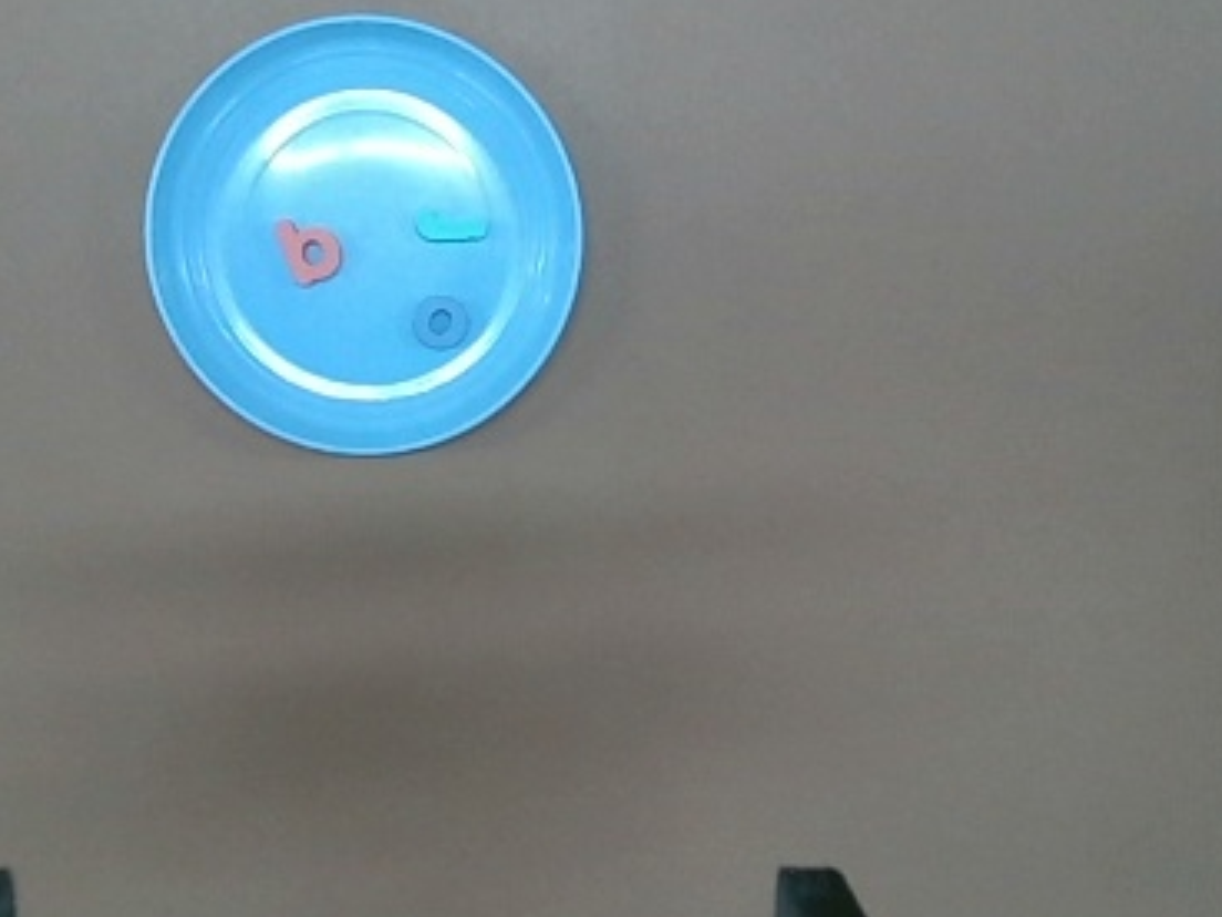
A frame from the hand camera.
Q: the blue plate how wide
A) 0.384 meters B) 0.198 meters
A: B
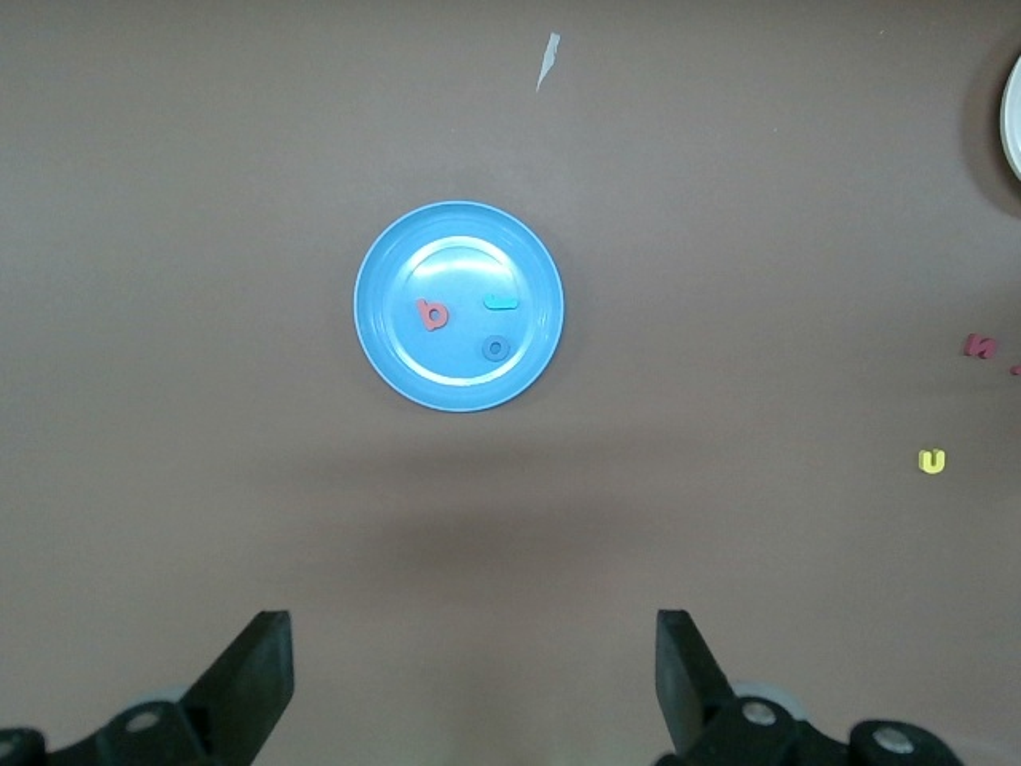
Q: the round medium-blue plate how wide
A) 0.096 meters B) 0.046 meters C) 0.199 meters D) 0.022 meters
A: C
